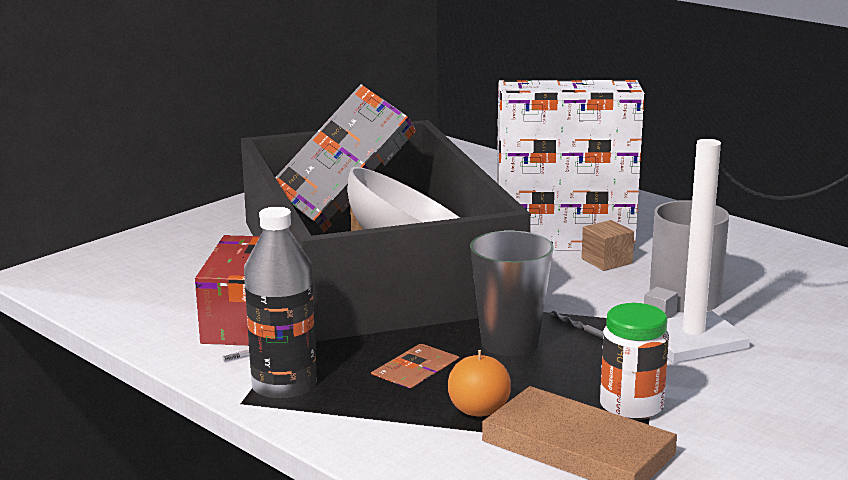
Does the box at column 571, row 153 fit in 0.3 m of space side to side? Answer yes or no. yes
Looking at the picture, what's the actual width of the block at column 607, row 245? Give it in m. Digits only. 0.06
Planning a pinch grasp: is the jar narrower than the 0.14 m finger gap? Answer yes or no. yes
